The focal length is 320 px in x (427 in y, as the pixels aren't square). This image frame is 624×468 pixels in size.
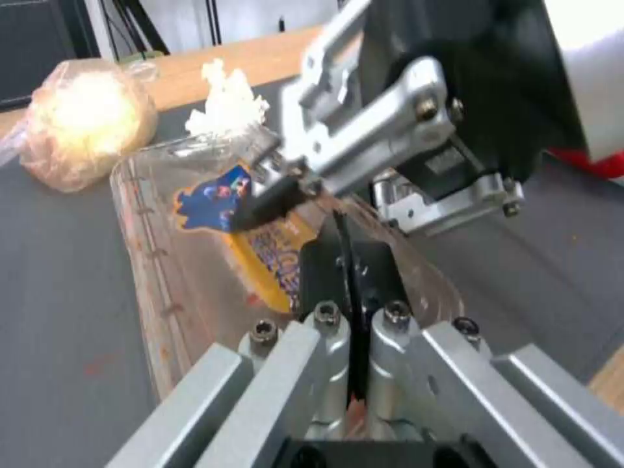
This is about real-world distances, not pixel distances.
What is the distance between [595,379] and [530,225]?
0.272 ft

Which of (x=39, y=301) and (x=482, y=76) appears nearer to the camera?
(x=482, y=76)

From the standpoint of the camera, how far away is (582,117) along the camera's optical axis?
7.2cm

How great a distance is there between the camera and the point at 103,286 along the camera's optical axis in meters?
0.183

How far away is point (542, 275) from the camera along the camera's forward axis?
0.548ft

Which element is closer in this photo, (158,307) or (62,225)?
(158,307)

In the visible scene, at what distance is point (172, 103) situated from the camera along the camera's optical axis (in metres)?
0.398

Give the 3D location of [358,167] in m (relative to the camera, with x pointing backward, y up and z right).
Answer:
(-0.095, 0.016, 0.014)

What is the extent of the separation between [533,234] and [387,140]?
0.155 meters

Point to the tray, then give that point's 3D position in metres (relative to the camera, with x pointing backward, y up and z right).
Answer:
(195, 221), at (-0.221, 0.008, -0.079)

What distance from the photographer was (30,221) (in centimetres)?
23.0

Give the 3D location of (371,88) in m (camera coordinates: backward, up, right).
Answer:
(-0.084, 0.029, 0.016)

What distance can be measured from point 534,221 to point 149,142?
1.036ft

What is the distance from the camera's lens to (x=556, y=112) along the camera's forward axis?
0.254 feet

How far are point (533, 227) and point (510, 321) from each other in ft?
0.224

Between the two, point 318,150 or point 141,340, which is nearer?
point 318,150

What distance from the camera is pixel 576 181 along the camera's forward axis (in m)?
0.223

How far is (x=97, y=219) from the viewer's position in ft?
0.749
